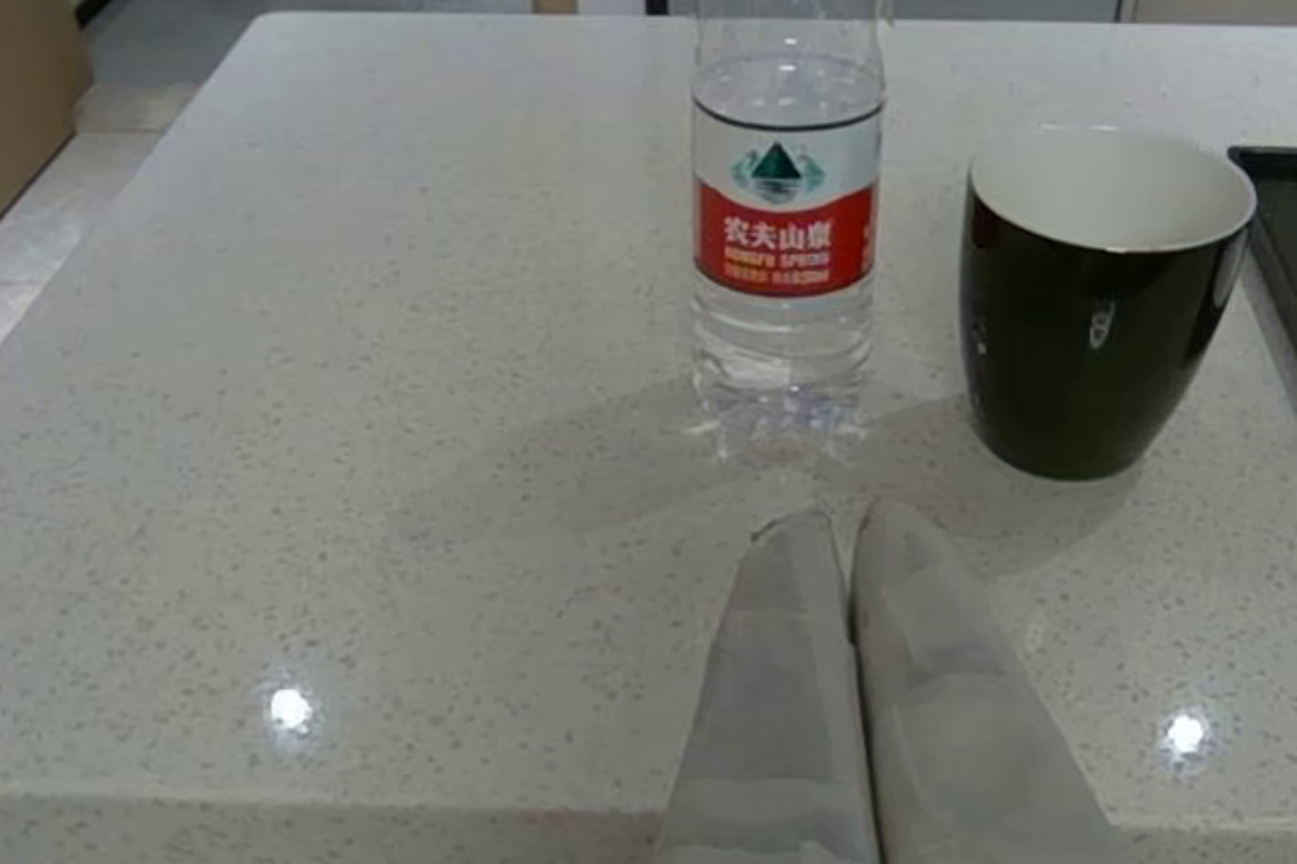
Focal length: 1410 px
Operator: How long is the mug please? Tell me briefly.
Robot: I make the mug about 12 centimeters.
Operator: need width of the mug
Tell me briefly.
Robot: Close to 8 centimeters.
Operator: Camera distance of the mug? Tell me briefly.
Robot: I'd estimate 48 centimeters.
